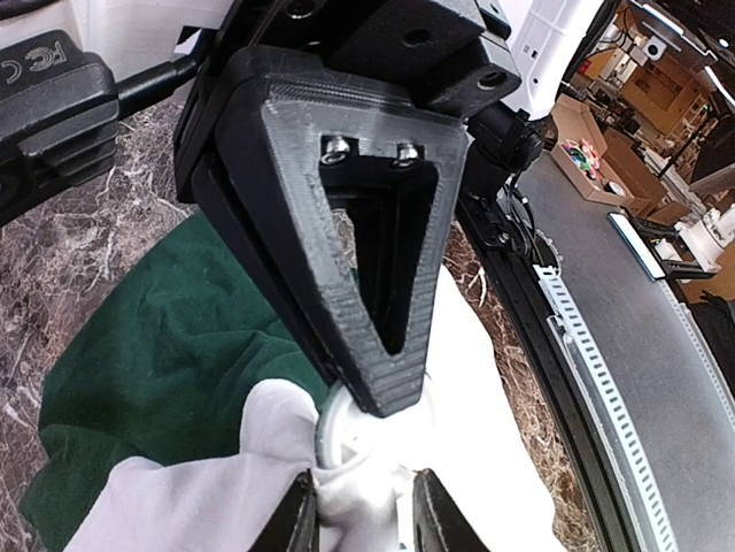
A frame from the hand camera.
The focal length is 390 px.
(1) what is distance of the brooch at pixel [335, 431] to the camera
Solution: 88mm.
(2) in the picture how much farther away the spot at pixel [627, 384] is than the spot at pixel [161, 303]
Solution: 129mm.
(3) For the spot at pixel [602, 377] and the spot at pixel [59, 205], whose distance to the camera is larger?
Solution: The spot at pixel [602, 377].
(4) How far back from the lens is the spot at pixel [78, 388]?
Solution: 195mm.
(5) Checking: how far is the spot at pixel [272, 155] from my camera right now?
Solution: 73mm.
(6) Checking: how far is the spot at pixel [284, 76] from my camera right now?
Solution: 72mm.
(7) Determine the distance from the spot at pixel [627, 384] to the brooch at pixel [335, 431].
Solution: 445mm.
